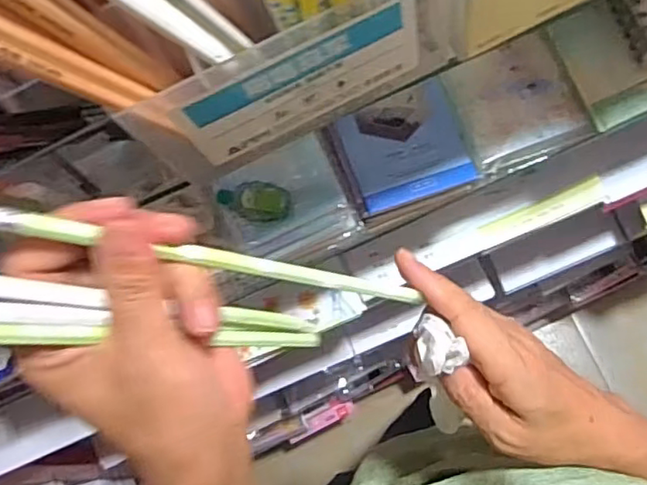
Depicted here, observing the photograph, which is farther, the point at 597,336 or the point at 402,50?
the point at 597,336

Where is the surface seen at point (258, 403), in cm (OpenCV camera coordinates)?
(-10.4, 26.5, 100.4)

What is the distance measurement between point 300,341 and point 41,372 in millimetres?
117

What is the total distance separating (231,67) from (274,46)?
0.022m

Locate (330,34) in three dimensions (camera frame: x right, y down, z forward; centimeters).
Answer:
(0.5, -9.6, 30.2)

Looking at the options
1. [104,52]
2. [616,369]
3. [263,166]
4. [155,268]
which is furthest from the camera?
[616,369]

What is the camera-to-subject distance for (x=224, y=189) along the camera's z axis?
0.508 m

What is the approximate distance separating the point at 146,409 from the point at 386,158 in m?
0.344

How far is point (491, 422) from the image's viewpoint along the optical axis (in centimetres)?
30.2

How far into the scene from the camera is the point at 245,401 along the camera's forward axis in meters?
0.285

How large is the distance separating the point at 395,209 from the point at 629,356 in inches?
41.76

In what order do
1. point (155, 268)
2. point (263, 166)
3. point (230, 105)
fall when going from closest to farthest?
point (155, 268)
point (230, 105)
point (263, 166)

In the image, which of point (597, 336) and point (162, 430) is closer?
point (162, 430)

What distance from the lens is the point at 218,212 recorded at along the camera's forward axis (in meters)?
0.504

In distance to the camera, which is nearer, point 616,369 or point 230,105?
point 230,105

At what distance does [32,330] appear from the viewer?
0.778 ft

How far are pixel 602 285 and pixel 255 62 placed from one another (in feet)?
3.475

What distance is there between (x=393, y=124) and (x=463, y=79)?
0.254 ft

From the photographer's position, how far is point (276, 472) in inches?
51.03

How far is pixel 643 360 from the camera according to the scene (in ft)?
4.312

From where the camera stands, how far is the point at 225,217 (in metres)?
0.500

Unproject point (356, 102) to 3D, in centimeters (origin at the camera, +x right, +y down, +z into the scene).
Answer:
(2.0, -7.9, 36.4)

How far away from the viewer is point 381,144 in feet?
1.757
